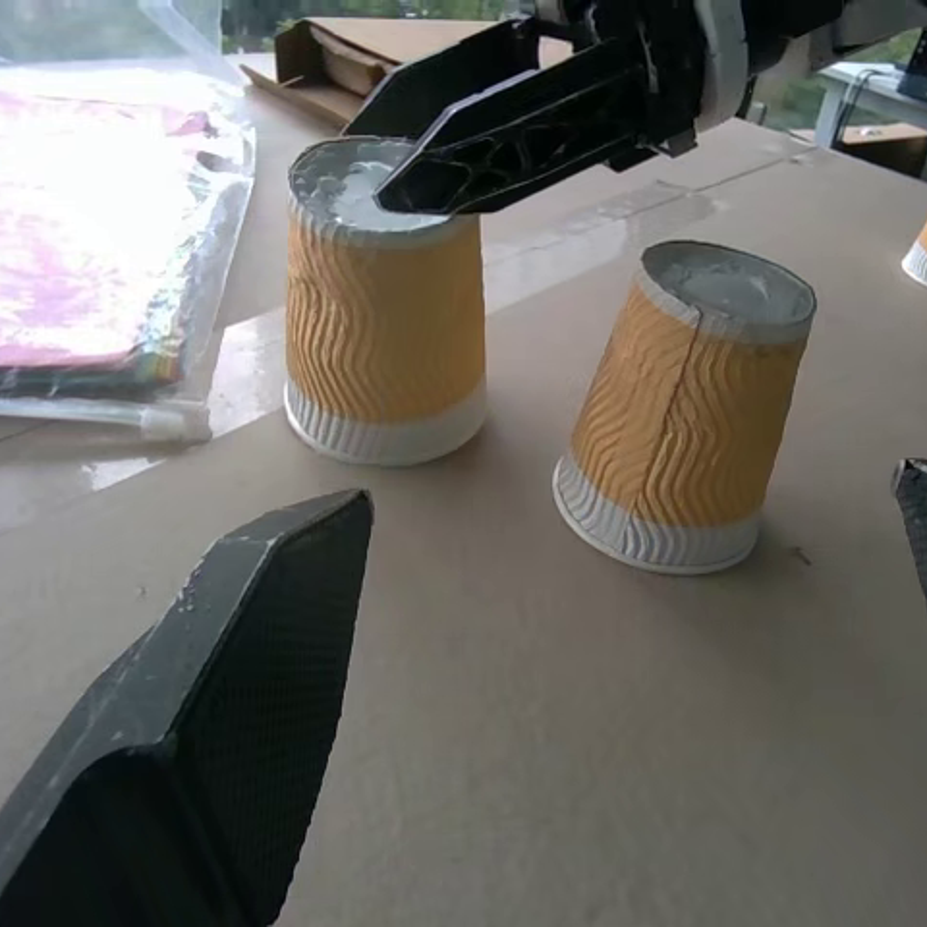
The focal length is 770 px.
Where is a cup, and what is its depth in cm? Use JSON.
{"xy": [663, 474], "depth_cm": 21.4}
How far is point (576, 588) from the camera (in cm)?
21.8
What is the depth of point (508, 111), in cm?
18.7
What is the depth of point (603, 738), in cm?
18.0
